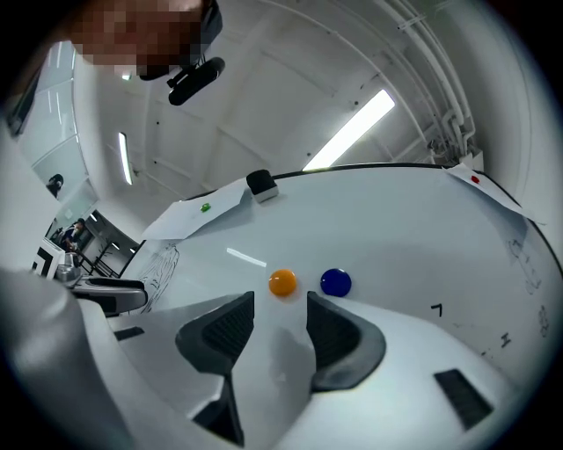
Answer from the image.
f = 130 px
Q1. What's the range from the camera to the spot at pixel 310,148? Tell me briefly.
A1. 196.8 centimeters, roughly.

Q2. depth of the spot at pixel 236,277
Tell me briefly.
A2. 15.9 centimeters or so.

Q3. depth check: the spot at pixel 312,174 vs the spot at pixel 281,282, which is farther
Answer in a sentence.
A3. It would be the spot at pixel 312,174.

Q4. The spot at pixel 369,319 and the spot at pixel 222,241: how much farther off is the second one? Tell me briefly.
A4. Looks like 12.8 centimeters.

Q5. If I'm looking through this camera, how far away is the spot at pixel 318,319? Tell me briefly.
A5. Close to 8.2 centimeters.

Q6. How far apart, point to point, are the spot at pixel 222,241 and the spot at pixel 310,148? Tell me briefly.
A6. ~227.6 centimeters

